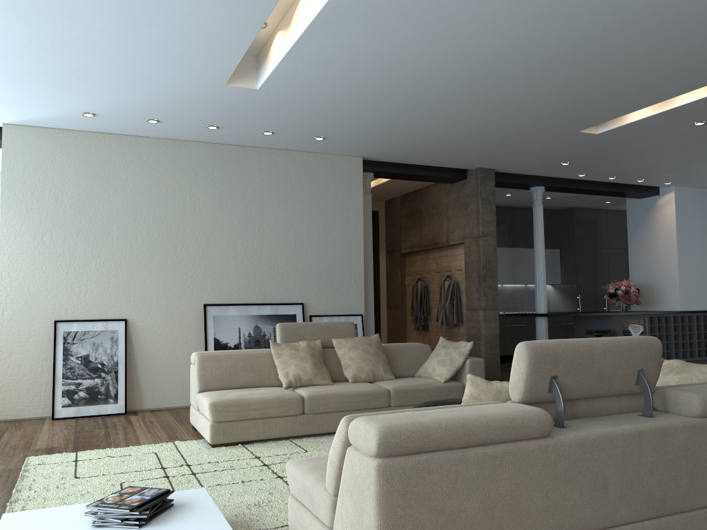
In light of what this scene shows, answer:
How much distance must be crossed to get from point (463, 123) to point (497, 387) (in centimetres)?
431

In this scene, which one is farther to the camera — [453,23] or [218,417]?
[218,417]

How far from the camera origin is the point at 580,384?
2639 mm

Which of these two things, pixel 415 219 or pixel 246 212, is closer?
pixel 246 212

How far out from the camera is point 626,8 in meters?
3.96

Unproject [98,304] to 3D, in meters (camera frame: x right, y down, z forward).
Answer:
(-2.70, 0.42, 6.47)

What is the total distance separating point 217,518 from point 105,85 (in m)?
3.96

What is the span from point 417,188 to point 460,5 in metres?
6.18

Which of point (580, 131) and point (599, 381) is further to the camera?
point (580, 131)

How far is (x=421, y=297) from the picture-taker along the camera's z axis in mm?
10011

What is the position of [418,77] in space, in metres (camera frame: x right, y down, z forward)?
(0.54, -1.57, 5.12)

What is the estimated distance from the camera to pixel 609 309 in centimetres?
1236

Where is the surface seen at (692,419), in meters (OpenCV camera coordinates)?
(1.47, 0.67, 2.66)

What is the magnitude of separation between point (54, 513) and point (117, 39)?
3148 mm

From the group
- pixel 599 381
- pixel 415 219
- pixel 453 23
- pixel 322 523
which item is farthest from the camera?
pixel 415 219

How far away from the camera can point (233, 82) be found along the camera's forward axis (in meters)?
5.27

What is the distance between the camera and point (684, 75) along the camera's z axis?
5.15 m

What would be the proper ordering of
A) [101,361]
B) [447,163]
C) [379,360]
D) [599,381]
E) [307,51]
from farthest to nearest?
[447,163] → [101,361] → [379,360] → [307,51] → [599,381]

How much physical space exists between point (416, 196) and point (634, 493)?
7948mm

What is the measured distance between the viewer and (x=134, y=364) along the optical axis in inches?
259

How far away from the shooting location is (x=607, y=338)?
2.72 m

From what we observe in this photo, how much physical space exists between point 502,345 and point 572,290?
2087 mm

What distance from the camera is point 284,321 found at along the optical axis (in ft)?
23.7
